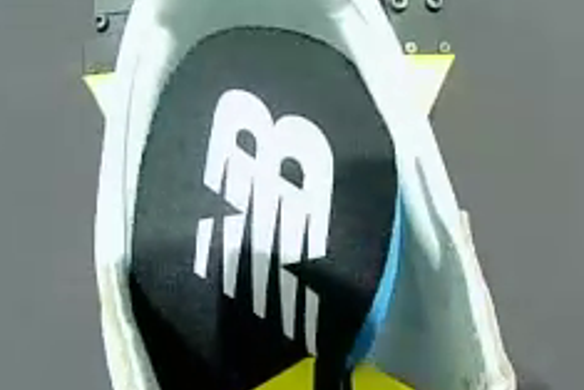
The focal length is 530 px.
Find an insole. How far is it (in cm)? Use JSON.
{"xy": [267, 175], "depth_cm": 11.5}
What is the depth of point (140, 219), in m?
0.11
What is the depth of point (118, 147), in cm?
11.4
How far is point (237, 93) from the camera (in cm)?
12.0
